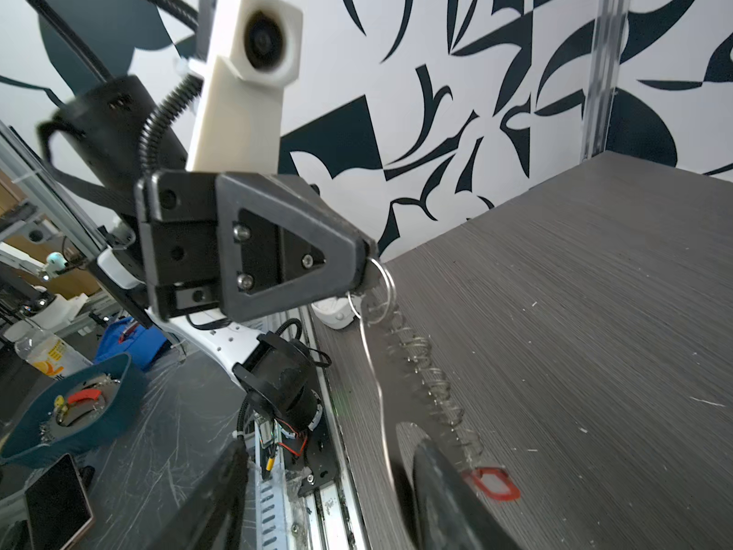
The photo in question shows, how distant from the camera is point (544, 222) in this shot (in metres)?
0.62

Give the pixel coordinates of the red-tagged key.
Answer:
(490, 482)

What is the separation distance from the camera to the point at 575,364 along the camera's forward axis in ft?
1.36

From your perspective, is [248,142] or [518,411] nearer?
[248,142]

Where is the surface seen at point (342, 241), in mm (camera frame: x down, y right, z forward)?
(-11, -9, 107)

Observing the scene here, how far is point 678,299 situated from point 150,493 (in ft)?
2.52

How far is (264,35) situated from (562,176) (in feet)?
2.42

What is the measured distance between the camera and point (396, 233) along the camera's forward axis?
28.83 inches

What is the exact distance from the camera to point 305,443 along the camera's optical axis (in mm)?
414

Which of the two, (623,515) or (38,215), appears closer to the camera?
(623,515)

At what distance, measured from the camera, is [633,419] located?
359 mm

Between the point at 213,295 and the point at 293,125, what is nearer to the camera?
the point at 213,295

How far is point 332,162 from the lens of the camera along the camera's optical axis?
601 millimetres

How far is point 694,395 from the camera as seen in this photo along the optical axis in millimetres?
362

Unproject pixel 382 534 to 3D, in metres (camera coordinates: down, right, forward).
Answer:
(0.262, 0.015, 0.334)

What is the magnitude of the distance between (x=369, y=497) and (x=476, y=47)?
697 millimetres

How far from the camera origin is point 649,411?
36.0 cm

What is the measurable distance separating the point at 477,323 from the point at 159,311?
0.45 metres
